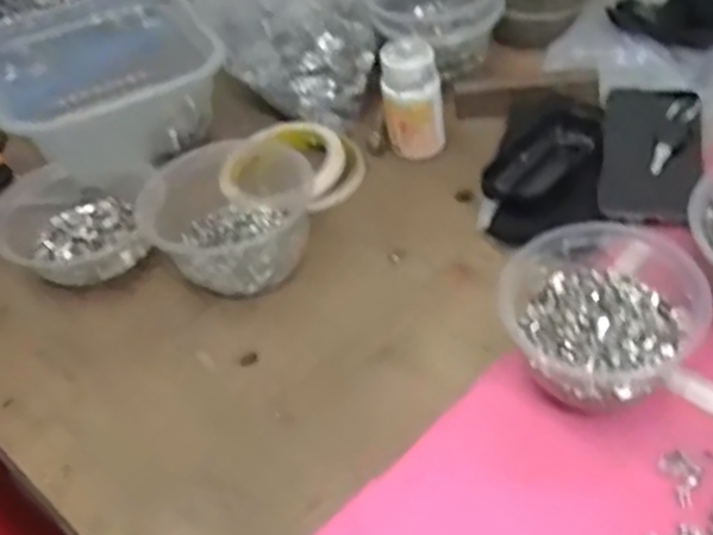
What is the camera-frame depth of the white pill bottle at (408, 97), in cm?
66.4
